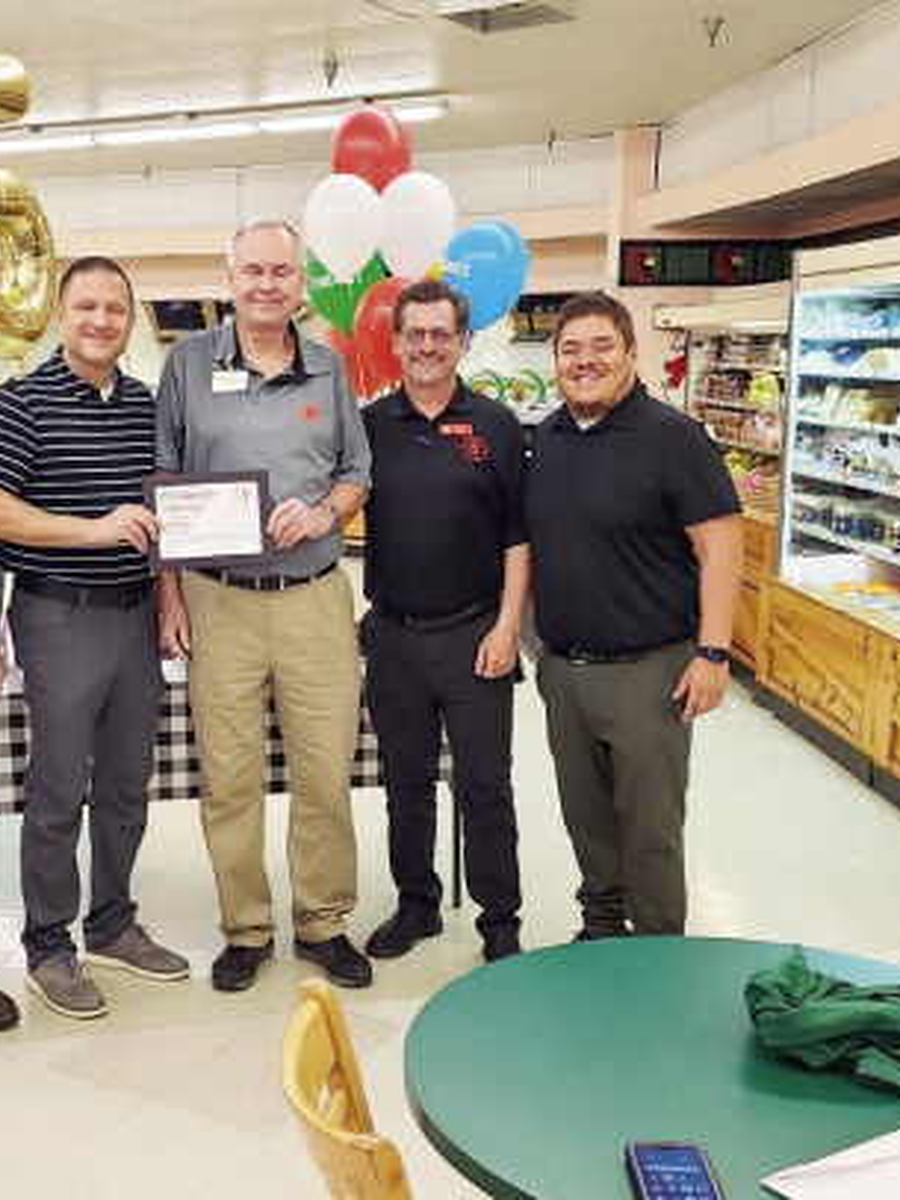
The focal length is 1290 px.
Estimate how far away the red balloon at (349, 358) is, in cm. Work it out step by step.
Opposite edges: (328, 323), (370, 399)
Physical size ≈ 41.9 cm
Apparent size = sqrt((370 - 328)^2 + (399 - 323)^2) = 87 px
Depth = focal length * physical size / apparent size = 1290 * 41.9 / 87 = 621.3 cm
